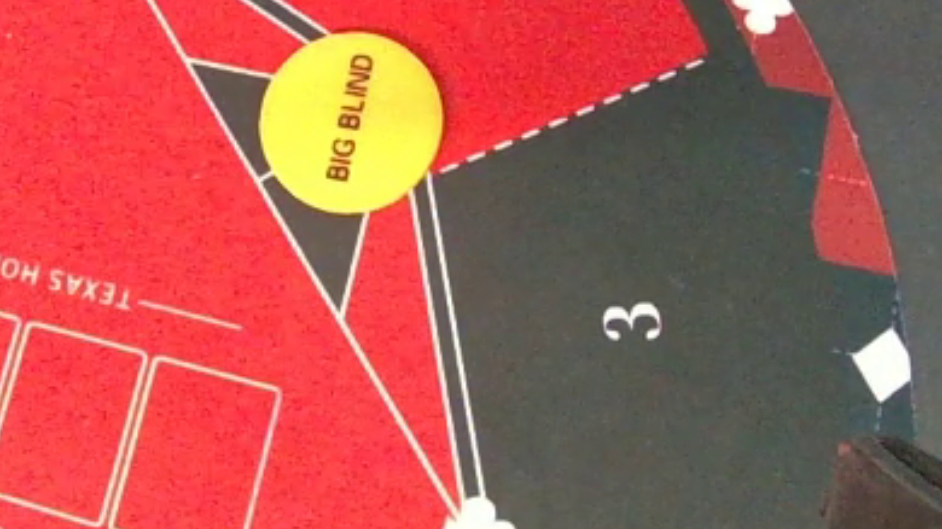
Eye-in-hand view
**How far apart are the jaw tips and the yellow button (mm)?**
162

